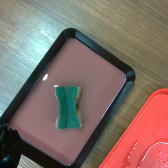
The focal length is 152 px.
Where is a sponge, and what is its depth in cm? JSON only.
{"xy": [68, 107], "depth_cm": 32.5}
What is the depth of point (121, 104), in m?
0.363
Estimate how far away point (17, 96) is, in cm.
31.5
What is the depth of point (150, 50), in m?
0.382
